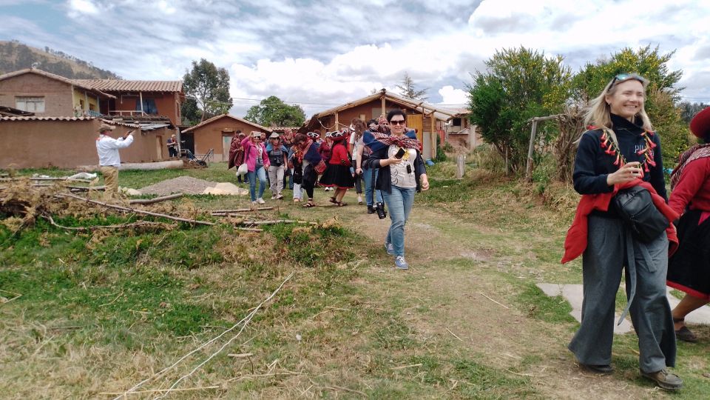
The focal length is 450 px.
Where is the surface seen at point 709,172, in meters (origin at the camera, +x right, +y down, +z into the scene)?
(2.38, -0.18, 3.01)

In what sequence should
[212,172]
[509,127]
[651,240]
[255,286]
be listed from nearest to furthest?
[651,240], [255,286], [509,127], [212,172]

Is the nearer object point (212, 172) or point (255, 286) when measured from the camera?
point (255, 286)

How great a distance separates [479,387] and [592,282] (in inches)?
36.5

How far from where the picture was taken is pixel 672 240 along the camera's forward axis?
2717mm

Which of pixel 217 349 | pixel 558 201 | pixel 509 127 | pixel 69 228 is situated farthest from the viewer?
pixel 509 127

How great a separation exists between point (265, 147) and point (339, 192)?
2.09 metres

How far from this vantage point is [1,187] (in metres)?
6.05

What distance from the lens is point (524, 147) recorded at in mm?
10852

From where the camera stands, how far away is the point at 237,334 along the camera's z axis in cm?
324

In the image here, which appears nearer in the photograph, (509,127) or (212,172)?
(509,127)

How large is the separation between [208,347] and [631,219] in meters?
2.74

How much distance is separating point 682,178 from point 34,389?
4.22 m

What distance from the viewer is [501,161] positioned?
38.8 feet

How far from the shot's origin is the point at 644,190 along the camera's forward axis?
254 centimetres

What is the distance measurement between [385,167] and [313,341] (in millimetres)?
2366

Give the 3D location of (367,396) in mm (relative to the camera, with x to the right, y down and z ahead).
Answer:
(67, 1080, 2465)

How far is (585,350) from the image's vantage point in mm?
2695

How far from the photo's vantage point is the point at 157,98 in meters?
39.5

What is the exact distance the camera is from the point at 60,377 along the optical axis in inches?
102

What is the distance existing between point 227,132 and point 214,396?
127ft

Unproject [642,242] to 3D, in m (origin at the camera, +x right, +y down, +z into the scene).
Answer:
(1.66, 0.25, 2.59)

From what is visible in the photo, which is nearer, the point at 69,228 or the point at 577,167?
the point at 577,167
